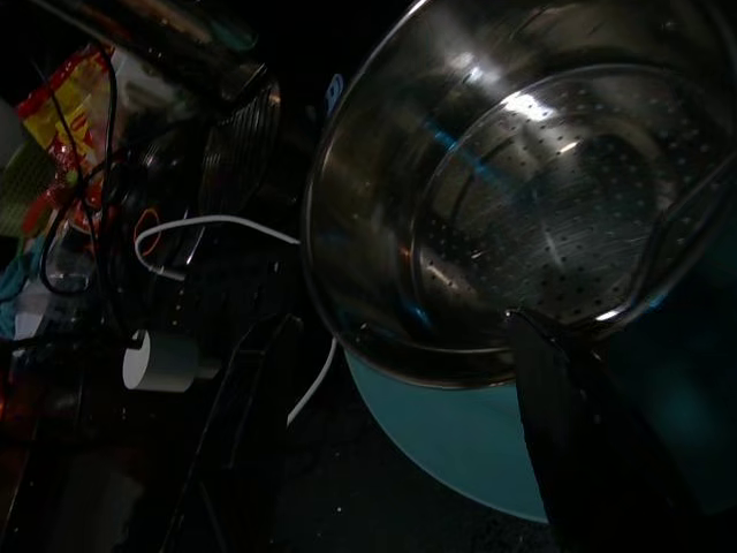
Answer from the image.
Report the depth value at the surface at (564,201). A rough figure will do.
approximately 18 centimeters
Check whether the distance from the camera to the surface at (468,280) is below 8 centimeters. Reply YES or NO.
NO
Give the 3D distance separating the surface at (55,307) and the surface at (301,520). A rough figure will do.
approximately 42 centimeters
